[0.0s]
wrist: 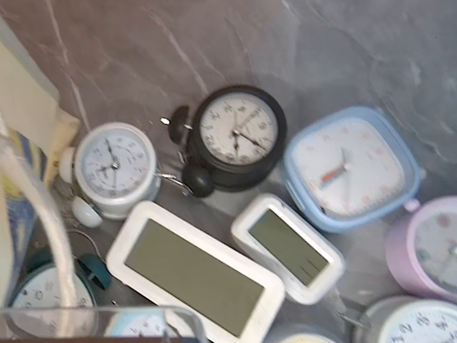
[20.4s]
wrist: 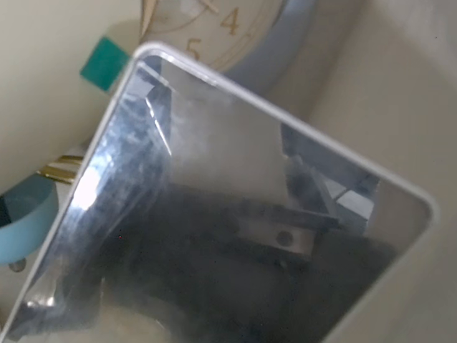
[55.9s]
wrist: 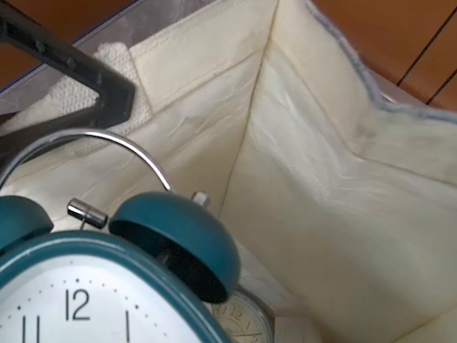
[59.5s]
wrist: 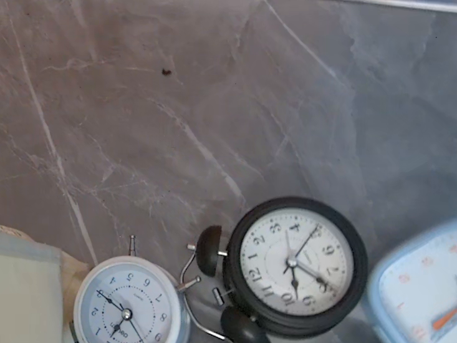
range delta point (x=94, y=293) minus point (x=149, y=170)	-3.5 inches.
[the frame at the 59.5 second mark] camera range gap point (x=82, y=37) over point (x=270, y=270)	4.4 inches.
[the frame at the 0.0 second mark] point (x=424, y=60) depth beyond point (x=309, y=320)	4.0 inches.
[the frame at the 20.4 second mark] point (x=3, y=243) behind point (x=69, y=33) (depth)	1.0 inches.
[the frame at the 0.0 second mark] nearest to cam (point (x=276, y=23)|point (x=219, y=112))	Point (x=219, y=112).
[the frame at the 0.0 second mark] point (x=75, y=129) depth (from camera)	16.8 inches.
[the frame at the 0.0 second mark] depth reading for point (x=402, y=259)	16.7 inches.
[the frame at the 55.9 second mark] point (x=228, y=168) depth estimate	11.4 inches.
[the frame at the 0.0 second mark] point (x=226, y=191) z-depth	17.1 inches.
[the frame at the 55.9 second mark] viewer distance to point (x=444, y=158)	6.9 inches.
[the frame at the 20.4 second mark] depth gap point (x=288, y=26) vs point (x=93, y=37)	2.1 inches.
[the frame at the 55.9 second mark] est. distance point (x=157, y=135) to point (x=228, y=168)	3.6 inches.
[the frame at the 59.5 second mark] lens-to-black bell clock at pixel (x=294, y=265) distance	12.1 inches.
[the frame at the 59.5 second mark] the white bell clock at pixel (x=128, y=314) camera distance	11.1 inches.
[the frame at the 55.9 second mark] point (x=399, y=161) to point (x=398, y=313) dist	4.3 inches.
